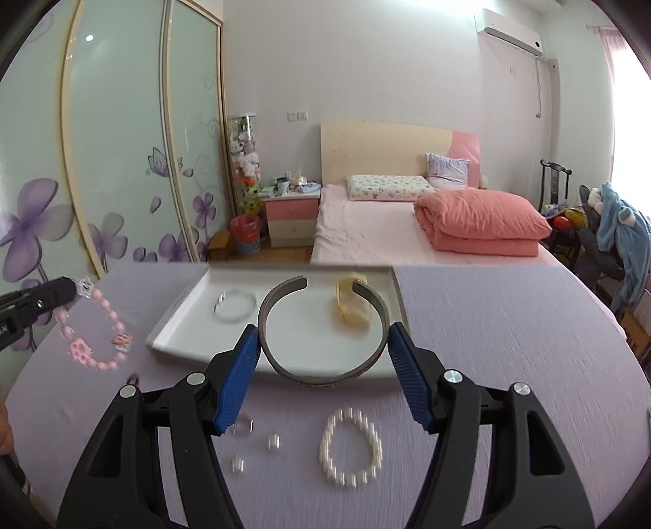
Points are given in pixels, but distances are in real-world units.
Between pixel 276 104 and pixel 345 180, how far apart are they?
3.050ft

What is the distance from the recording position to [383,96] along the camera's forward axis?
1.776 m

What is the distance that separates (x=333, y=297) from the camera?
14.98 inches

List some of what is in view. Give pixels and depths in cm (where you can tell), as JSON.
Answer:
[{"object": "bed", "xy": [386, 236], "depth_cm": 126.8}, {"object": "white pearl bracelet", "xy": [351, 448]}, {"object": "yellow bracelet", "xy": [351, 305]}, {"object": "clear bangle", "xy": [235, 305]}, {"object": "grey metal cuff bangle", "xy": [322, 377]}]

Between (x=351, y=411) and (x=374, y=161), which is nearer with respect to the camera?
(x=351, y=411)

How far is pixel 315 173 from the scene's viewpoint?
216.0 centimetres

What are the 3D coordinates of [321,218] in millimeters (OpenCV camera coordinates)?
(-23, -281, 1534)

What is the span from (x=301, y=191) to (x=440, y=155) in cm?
128.0

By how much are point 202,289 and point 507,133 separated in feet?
9.306

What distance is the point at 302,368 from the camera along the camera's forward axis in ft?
0.859

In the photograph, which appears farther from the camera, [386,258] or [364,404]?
[386,258]

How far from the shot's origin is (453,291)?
1.254 feet

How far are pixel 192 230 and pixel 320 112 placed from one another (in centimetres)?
142.8

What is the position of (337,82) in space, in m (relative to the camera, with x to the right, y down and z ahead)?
(0.104, -1.556, 1.737)

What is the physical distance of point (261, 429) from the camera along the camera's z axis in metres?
0.202

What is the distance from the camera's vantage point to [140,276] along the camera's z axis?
0.456 metres

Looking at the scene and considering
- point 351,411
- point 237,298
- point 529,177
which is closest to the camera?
point 351,411

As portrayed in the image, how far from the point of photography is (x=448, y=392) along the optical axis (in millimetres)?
67
